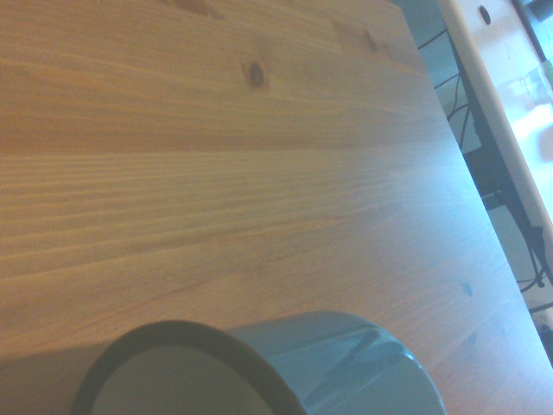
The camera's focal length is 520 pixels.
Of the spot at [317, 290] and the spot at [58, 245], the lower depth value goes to the spot at [58, 245].
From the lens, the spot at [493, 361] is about 40.5 centimetres away.
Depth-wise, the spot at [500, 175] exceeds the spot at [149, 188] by 47.3 centimetres.
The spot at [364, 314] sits 29.5 centimetres from the camera.
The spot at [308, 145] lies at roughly 31.5 centimetres from the camera.
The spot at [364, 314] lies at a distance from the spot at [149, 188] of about 14.8 centimetres.
